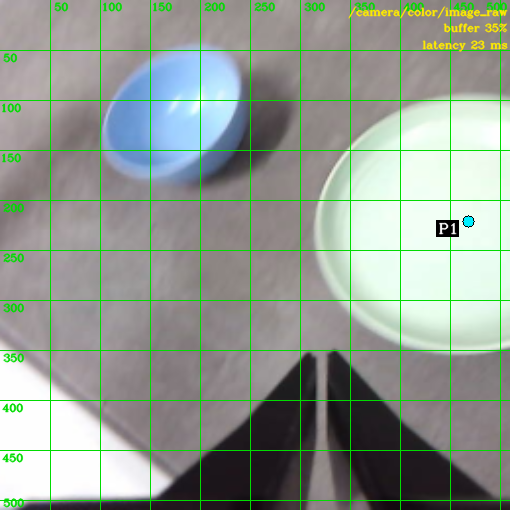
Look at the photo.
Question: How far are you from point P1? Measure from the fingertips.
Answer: 26.0 cm

